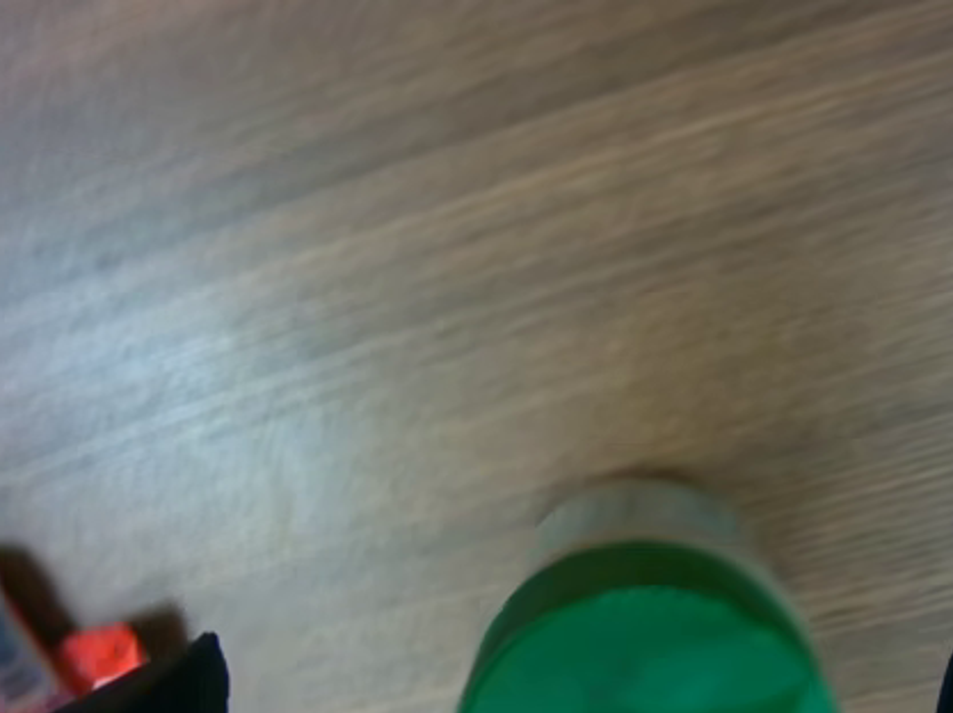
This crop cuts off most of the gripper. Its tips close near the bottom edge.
Prompt: In the left-right direction, how far is the green-capped bottle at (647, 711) from the fingers? Reply in plain English.
Response: Estimate: 1.0 cm to the right.

Prompt: How far ahead, along the approach direction, is the green-capped bottle from the gripper fingers? Reply in plain English.
Response: 1.2 cm forward.

